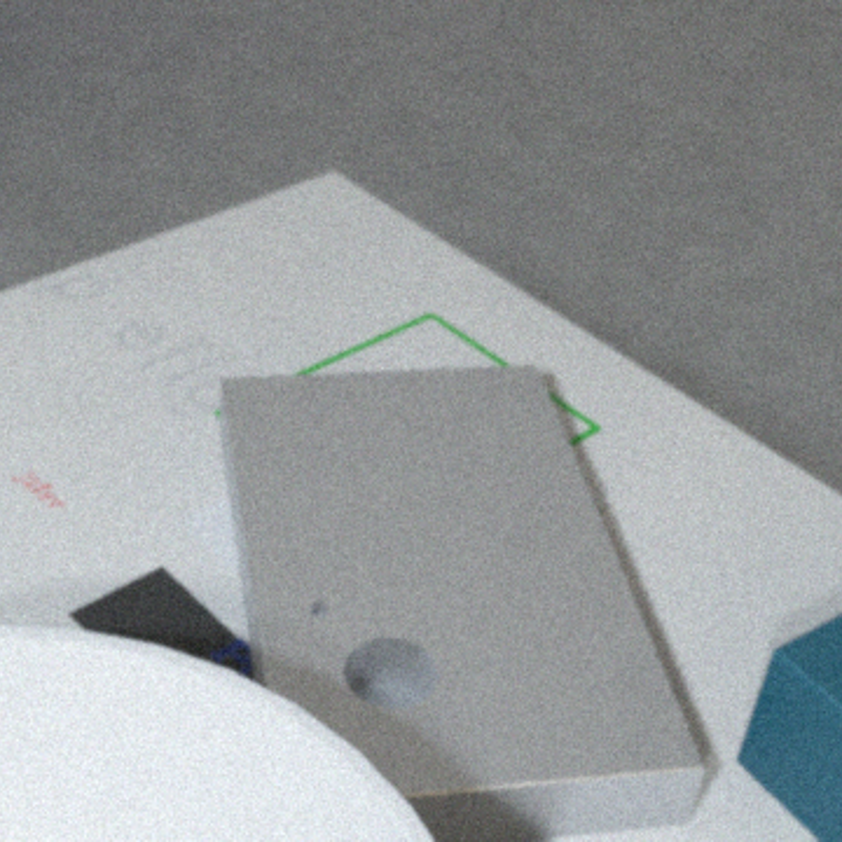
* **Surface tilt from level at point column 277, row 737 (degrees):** 78°
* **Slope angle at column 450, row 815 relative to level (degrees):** 90°
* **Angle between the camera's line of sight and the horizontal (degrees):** 38°
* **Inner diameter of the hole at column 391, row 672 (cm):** 2cm
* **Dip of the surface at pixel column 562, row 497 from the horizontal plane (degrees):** 0°
